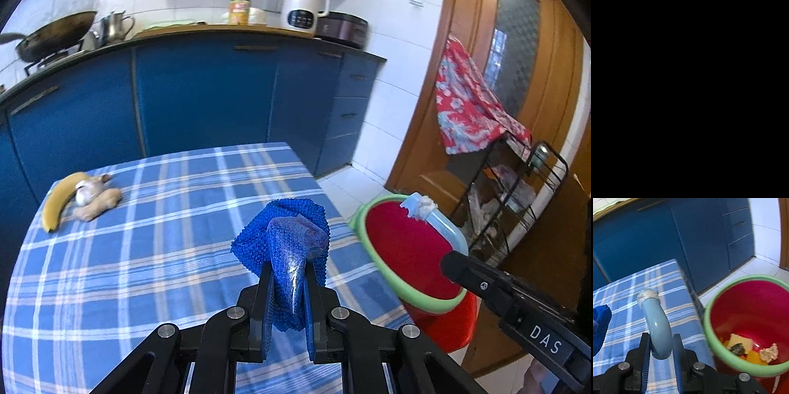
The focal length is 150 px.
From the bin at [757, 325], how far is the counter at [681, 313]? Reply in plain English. Just about 0.280 m.
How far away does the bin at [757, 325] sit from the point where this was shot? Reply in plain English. It's roughly 0.440 m from the lens.
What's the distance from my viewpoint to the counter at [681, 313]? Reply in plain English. Looks like 0.300 m.
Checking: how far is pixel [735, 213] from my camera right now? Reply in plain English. About 0.988 m.
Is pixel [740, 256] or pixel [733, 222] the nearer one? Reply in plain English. The closer one is pixel [733, 222].
